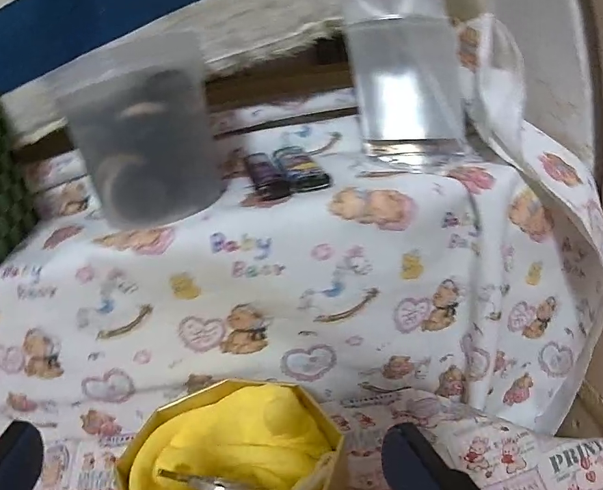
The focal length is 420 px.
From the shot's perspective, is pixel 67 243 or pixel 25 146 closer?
pixel 67 243

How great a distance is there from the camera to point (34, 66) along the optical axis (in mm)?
242

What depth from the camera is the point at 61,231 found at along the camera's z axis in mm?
244

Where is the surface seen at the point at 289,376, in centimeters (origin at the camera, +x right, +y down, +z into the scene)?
(-0.6, 8.5, 26.5)

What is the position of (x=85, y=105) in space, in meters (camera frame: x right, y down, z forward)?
(-0.111, -0.079, 0.194)

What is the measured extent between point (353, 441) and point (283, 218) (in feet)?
0.471

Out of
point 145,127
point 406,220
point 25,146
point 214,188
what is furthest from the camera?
point 25,146

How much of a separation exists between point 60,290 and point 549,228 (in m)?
0.313

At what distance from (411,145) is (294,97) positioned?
0.101 m

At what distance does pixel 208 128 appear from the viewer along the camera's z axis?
241 mm

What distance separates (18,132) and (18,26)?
3.40 inches

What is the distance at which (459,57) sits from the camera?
256 mm

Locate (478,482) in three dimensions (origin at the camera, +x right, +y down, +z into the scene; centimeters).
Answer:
(11.3, 13.2, 20.4)

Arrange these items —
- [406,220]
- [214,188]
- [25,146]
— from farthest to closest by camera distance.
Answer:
[25,146]
[214,188]
[406,220]

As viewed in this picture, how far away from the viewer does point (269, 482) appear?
0.202 m

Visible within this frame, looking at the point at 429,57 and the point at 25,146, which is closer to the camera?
the point at 429,57

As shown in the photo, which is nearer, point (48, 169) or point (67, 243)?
point (67, 243)

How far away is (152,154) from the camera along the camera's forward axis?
21.5 centimetres

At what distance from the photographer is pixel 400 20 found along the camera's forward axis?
0.234m

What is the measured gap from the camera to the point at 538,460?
0.208 m

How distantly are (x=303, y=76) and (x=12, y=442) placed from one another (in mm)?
333

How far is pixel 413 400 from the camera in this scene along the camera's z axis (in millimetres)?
274

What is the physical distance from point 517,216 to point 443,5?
0.138 m
